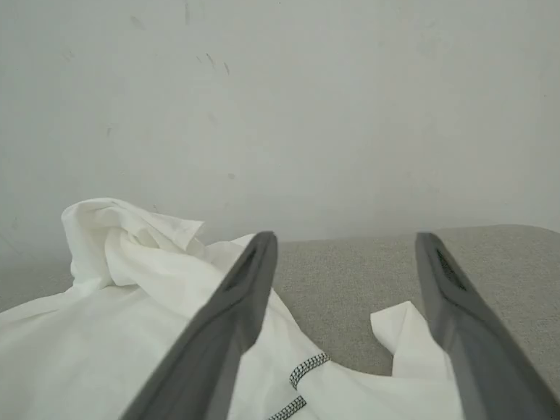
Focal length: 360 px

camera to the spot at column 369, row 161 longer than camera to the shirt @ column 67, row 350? Yes
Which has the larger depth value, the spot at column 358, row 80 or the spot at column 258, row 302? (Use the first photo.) spot at column 358, row 80
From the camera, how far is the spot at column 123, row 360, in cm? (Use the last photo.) 29.2
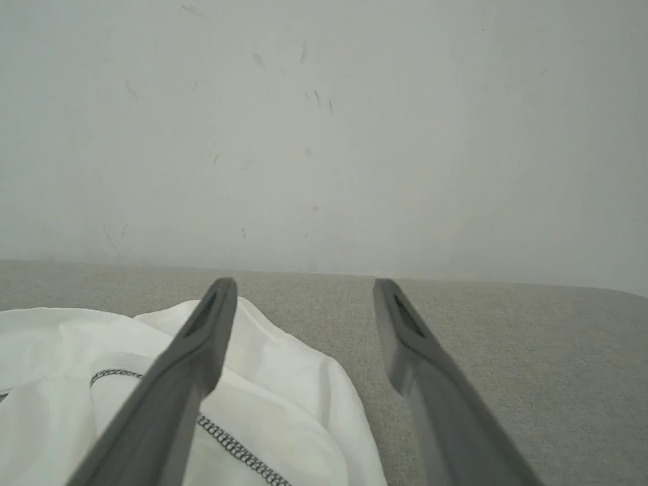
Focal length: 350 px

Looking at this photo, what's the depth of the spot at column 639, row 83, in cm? 44.4
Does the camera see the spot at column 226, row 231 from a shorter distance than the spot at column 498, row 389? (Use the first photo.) No
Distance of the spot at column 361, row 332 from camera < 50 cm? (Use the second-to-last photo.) Yes
